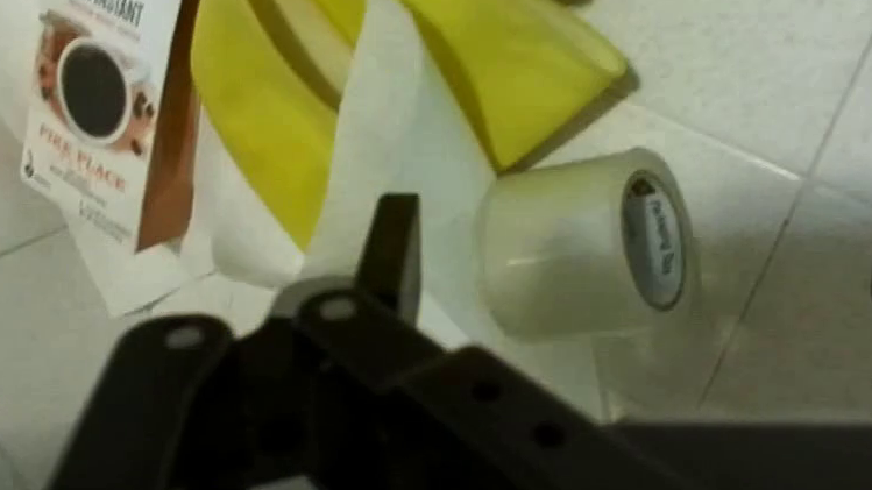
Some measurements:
Q: If the coffee packet is your reference, is the tissue roll up or down in this image?
A: Down.
Q: In this wrist photo, which way must the coffee packet be shifted sideways to sit at the horizontal centre?
A: Right.
Q: Does the tissue roll measure over 0.1 m across?
A: No.
Q: Which way, left or right, should the tissue roll be dragged across the image to reach the coffee packet?
A: Left.
Q: From the camera's point of view, does the coffee packet need to move closer or farther to get to the tissue roll?
A: Closer.
